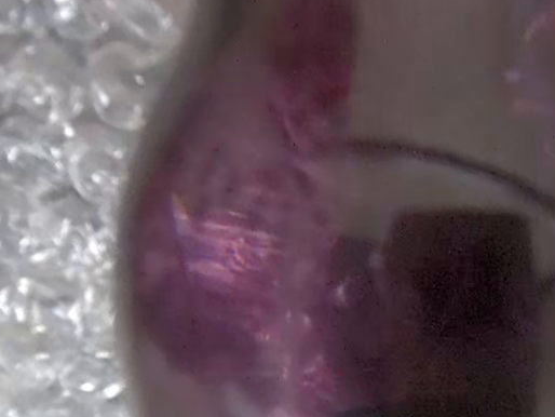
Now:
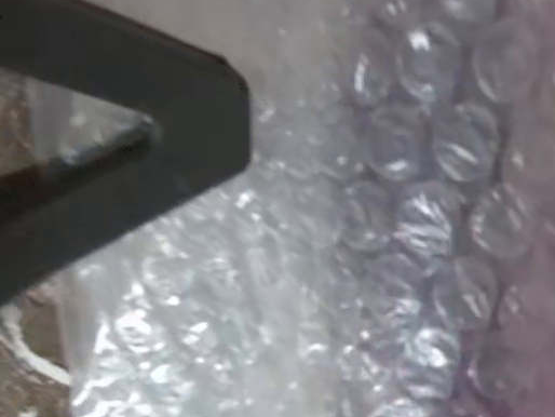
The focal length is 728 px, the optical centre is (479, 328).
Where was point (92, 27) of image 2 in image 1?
moved
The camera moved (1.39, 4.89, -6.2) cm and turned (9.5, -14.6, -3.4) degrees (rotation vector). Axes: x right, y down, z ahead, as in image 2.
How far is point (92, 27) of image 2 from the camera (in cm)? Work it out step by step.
Same point in image 1: it moved, so can't triangulate
Depth ≈ 9.9 cm
